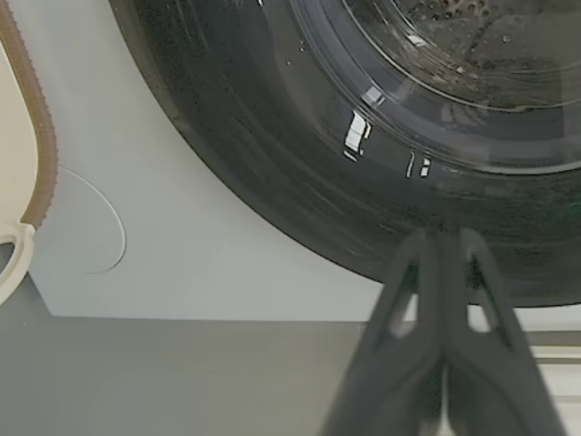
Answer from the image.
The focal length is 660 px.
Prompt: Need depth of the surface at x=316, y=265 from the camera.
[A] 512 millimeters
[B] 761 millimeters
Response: [A]

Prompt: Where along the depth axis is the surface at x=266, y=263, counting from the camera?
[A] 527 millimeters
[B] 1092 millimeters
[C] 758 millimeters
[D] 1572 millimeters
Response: [A]

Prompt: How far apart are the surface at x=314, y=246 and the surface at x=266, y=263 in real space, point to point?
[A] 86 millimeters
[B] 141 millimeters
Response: [A]

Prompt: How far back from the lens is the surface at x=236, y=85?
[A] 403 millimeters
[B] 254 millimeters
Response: [A]

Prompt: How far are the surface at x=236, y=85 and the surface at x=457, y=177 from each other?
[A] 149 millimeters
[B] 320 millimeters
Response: [A]

